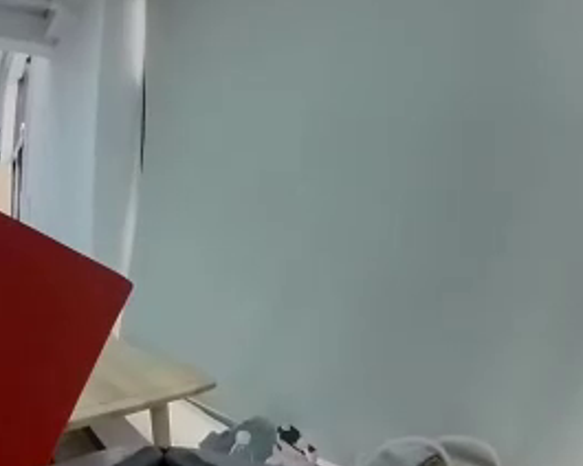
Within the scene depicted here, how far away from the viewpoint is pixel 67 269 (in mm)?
230

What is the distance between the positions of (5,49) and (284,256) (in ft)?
8.836

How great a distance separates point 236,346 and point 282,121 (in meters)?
0.692

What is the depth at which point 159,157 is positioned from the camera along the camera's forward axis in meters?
1.349

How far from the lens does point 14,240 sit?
211mm

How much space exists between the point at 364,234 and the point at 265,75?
1.867 ft

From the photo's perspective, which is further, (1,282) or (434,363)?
(434,363)

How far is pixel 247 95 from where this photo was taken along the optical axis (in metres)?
1.058

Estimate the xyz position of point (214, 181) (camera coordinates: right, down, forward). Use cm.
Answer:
(-25.3, -18.1, 112.6)

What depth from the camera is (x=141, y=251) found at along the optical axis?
138.8cm

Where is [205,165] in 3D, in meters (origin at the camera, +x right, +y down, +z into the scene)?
(-0.292, -0.244, 1.163)

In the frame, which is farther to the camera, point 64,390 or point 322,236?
point 322,236

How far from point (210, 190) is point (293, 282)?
0.457 meters

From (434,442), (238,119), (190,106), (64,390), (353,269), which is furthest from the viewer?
(190,106)

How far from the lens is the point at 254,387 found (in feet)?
3.159

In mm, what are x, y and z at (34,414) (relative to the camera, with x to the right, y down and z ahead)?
(-166, 123, 155)

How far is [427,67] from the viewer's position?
0.735 meters

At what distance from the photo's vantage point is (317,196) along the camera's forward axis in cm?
89.4

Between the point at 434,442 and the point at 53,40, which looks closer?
the point at 434,442

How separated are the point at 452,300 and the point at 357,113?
466 millimetres

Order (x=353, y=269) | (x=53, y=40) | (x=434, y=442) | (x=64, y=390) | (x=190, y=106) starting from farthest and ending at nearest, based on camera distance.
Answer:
(x=53, y=40), (x=190, y=106), (x=353, y=269), (x=434, y=442), (x=64, y=390)

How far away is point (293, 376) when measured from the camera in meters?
0.891

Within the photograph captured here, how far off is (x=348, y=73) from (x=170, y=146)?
770mm
